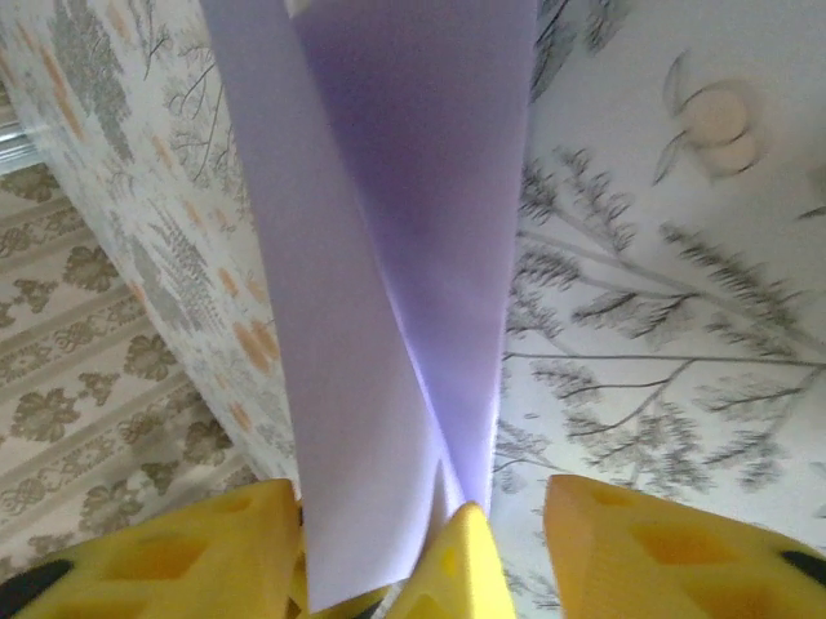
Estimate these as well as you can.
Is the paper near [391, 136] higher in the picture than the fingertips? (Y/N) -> Y.
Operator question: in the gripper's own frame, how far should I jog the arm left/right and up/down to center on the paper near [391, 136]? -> Left by 0.6 centimetres / up by 5.9 centimetres.
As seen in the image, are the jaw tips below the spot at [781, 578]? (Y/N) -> N.
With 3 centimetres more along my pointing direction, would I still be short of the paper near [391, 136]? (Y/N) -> Y.
